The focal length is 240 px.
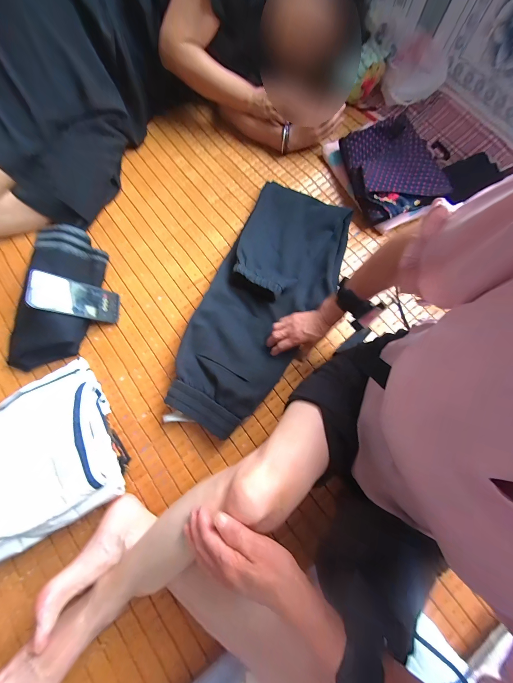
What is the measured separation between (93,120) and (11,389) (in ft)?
2.266

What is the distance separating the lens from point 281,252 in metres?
0.621

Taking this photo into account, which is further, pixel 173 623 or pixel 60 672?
pixel 173 623

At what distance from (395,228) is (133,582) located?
2.964 feet

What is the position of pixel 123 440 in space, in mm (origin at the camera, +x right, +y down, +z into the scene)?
(-285, 213, 516)

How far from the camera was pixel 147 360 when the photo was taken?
0.566m

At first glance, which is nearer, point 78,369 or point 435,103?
point 78,369

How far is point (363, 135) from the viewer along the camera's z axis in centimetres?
64.0

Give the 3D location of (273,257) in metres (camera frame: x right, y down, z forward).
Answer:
(0.043, -0.211, 0.610)

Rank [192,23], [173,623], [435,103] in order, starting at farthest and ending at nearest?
1. [435,103]
2. [192,23]
3. [173,623]

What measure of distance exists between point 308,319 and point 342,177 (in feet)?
1.578

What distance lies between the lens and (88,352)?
568mm

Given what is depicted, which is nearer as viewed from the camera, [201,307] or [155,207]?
[201,307]

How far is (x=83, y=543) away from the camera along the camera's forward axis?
0.468 m

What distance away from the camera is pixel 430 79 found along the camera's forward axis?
0.712 metres

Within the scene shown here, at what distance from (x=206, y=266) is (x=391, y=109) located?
794 mm

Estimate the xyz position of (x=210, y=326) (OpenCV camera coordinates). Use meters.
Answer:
(-0.105, -0.034, 0.549)

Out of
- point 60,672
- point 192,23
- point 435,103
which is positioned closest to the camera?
point 60,672

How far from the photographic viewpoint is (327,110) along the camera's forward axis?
1.012 metres

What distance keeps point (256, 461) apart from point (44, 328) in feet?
1.609

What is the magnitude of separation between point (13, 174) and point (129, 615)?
0.944 metres

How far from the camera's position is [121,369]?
55.9 centimetres

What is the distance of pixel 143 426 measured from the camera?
52.8 centimetres
